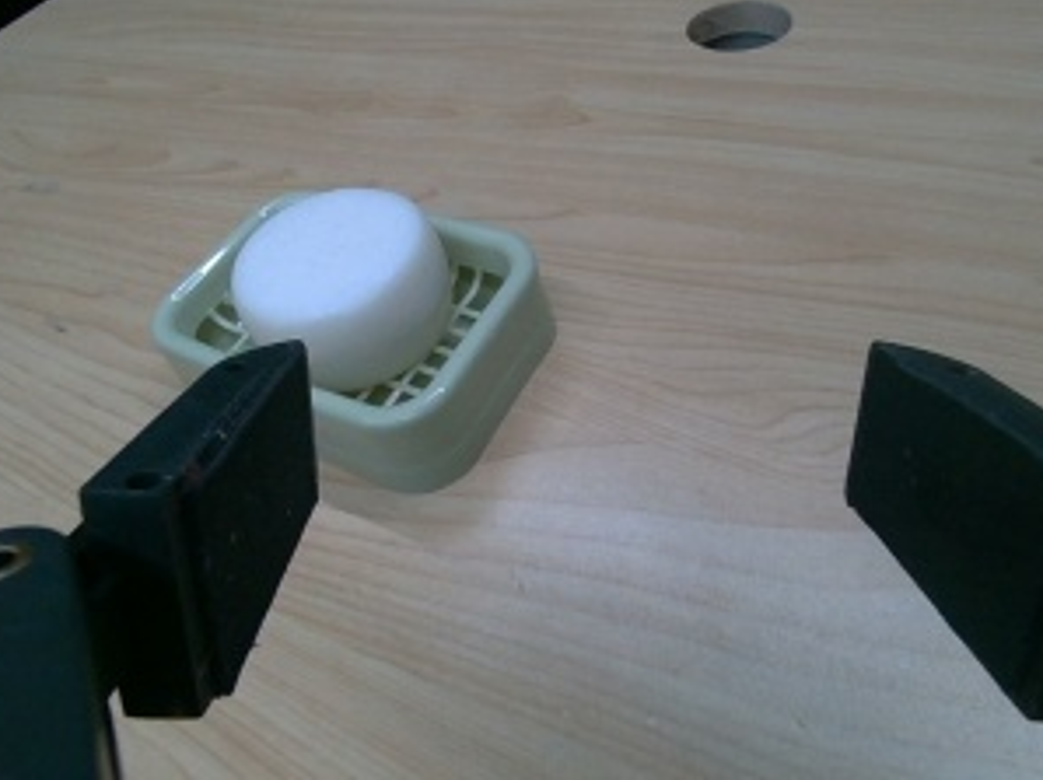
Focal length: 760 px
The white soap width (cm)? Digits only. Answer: 6.3
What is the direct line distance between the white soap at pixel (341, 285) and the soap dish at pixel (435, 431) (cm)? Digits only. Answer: 5.0
